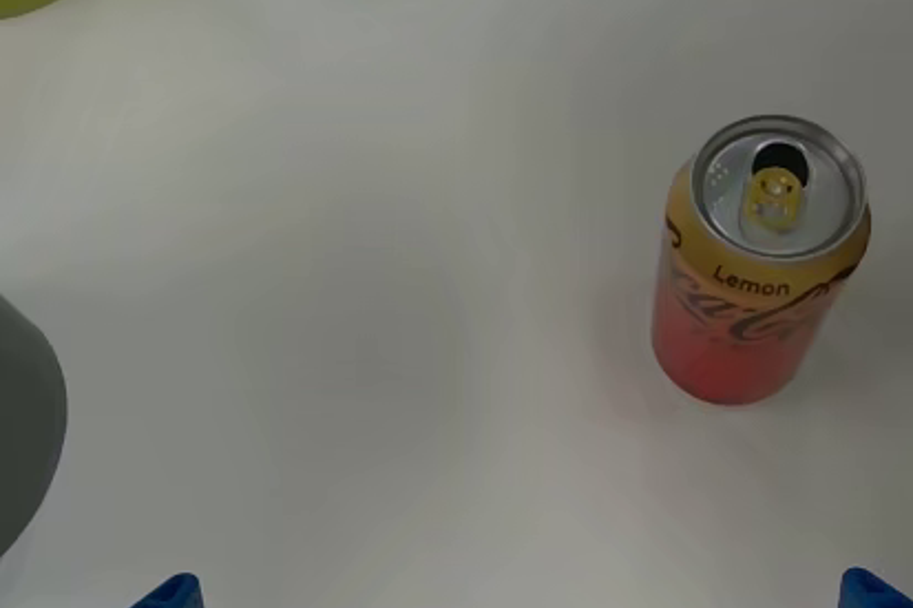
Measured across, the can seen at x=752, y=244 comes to 6.3 centimeters.
